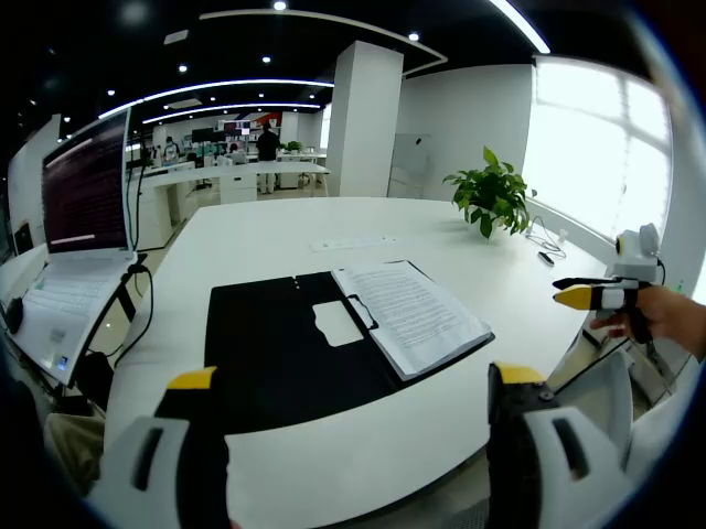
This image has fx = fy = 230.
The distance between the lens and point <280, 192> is 457.5 centimeters.
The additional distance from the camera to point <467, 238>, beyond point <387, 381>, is 57.0 centimeters.
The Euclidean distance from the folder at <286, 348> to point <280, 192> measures 479.0 centimeters.
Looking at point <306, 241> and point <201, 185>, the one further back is point <201, 185>.
